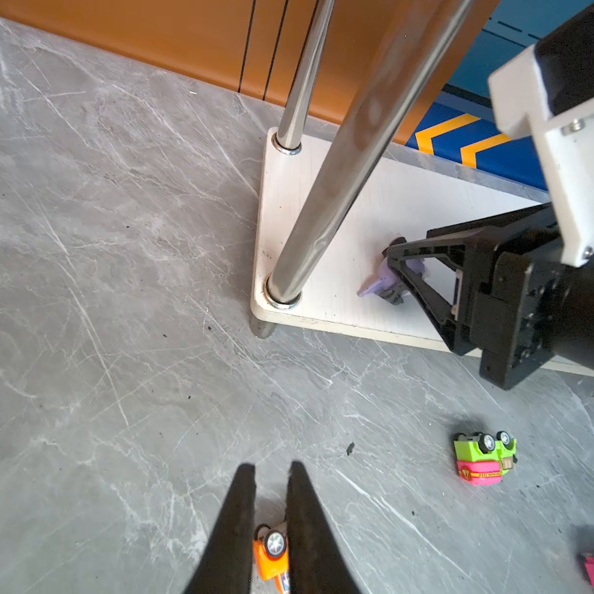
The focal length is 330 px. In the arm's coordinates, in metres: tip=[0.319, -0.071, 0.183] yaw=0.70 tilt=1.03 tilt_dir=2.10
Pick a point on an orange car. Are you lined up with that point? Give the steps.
Orange car: pixel (271, 547)
Where the gripper would land, going straight down: (202, 497)
Offset right in the image ~ 0.042 m
Offset up in the image ~ -0.026 m
Image right, in the arm's axes = (cos(yaw), sin(yaw)) = (cos(0.70), sin(0.70)) = (0.765, 0.644)
Image up, in the arm's axes = (-sin(yaw), cos(yaw)) = (-0.644, 0.765)
Move = offset right * image right + offset up * image up = 0.042 * (0.765, 0.644) + (-0.026) * (-0.644, 0.765) = (0.049, 0.007) m
New position = tip + move = (0.319, -0.071) + (0.049, 0.007) = (0.368, -0.064) m
Distance to move = sqrt(0.049**2 + 0.007**2) = 0.049 m
Lined up (within 0.02 m)? 0.049 >= 0.02, so no
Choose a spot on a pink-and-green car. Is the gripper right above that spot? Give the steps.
Pink-and-green car: pixel (486, 452)
Where the gripper would land, going straight down: (202, 497)
Offset right in the image ~ 0.228 m
Offset up in the image ~ 0.027 m
Image right, in the arm's axes = (cos(yaw), sin(yaw)) = (cos(0.70), sin(0.70)) = (0.765, 0.644)
Image up, in the arm's axes = (-sin(yaw), cos(yaw)) = (-0.644, 0.765)
Move = offset right * image right + offset up * image up = 0.228 * (0.765, 0.644) + 0.027 * (-0.644, 0.765) = (0.157, 0.167) m
New position = tip + move = (0.319, -0.071) + (0.157, 0.167) = (0.476, 0.096) m
Distance to move = sqrt(0.157**2 + 0.167**2) = 0.229 m
Lined up (within 0.02 m)? 0.229 >= 0.02, so no
